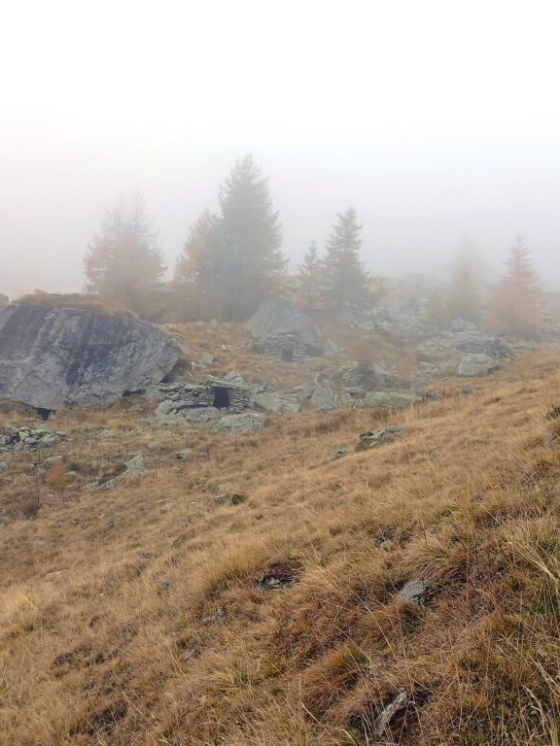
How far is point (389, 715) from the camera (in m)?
2.723
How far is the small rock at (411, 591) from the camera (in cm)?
382.4
